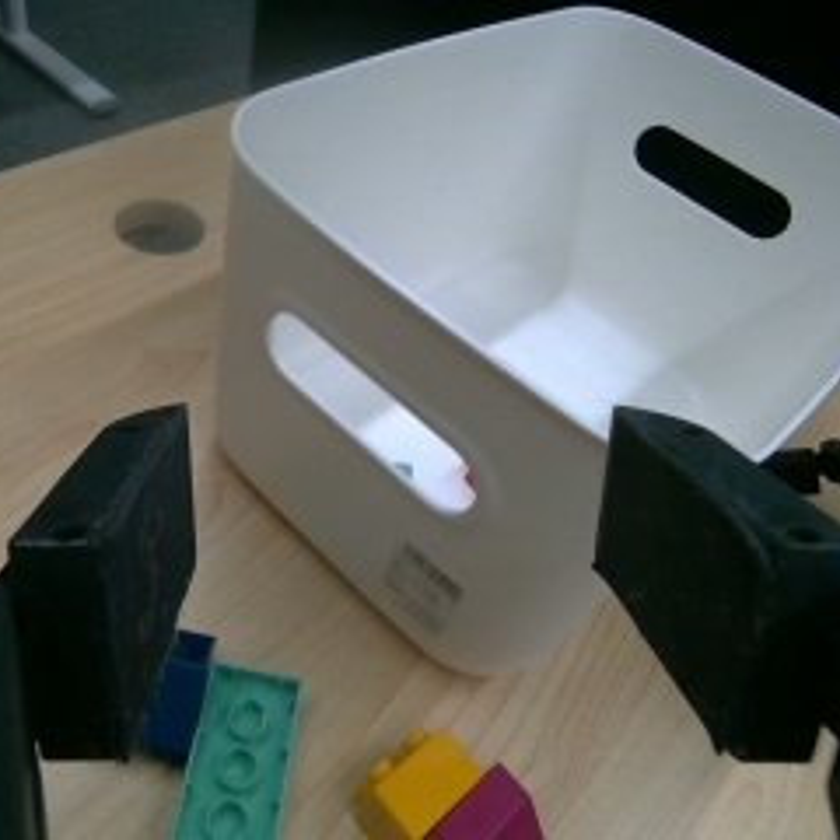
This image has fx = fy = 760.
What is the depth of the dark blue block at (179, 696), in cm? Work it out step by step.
True size ≈ 4.3 cm
Opposite edges: (160, 756), (201, 633)
Size in the image = √((201 - 160)² + (756 - 633)²) = 130 px
Depth = focal length × true size / size in the image = 760 × 4.3 / 130 = 25.1 cm
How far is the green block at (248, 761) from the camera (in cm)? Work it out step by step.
True size ≈ 3.2 cm
Opposite edges: (194, 749), (289, 770)
Size in the image = √((289 - 194)² + (770 - 749)²) = 97 px
Depth = focal length × true size / size in the image = 760 × 3.2 / 97 = 25.1 cm
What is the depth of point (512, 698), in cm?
28.5
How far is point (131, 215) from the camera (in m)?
0.42
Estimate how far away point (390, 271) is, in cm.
37.6
